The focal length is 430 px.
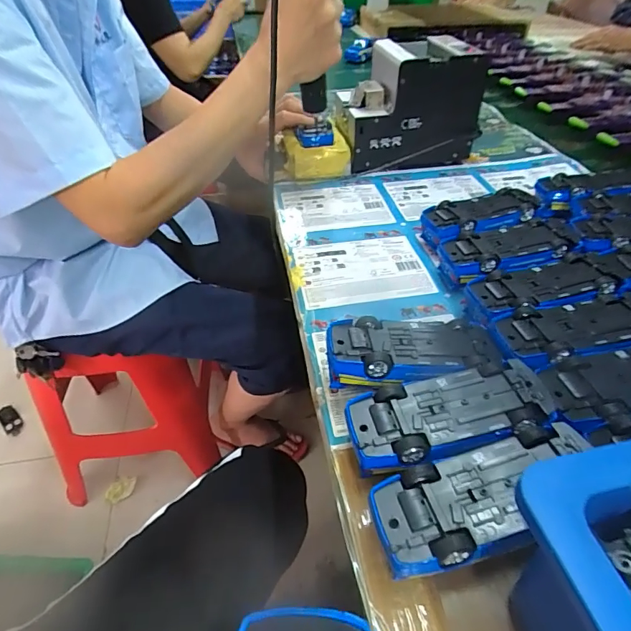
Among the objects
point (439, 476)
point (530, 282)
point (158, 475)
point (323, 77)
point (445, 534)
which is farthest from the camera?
point (158, 475)

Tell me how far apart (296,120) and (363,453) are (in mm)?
533

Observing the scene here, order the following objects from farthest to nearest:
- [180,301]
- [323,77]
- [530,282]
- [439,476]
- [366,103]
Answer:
1. [180,301]
2. [366,103]
3. [323,77]
4. [530,282]
5. [439,476]

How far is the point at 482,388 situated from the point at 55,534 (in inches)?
43.29

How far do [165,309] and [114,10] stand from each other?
0.494 m

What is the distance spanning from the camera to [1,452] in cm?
111.0

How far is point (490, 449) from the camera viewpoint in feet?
0.843

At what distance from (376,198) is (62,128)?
1.224 ft

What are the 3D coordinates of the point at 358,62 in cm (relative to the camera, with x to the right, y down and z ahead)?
(11.4, -67.5, 114.5)

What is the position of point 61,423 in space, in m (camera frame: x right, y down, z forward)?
(-0.503, 0.213, 0.848)

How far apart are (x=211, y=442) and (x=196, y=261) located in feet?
1.428

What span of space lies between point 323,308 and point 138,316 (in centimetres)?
36.0

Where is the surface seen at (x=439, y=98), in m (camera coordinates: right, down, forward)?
(0.171, -0.298, 0.590)

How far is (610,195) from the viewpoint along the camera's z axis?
489mm

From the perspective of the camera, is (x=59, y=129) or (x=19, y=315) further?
(x=19, y=315)

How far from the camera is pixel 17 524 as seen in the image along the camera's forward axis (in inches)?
39.58

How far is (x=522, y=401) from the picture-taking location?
0.910 ft

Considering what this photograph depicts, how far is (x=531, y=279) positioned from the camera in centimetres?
37.9

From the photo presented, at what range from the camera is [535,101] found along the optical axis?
840 millimetres

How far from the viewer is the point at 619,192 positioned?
491mm

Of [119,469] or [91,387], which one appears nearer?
[119,469]

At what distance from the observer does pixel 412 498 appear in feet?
0.793

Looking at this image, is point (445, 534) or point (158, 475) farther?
point (158, 475)
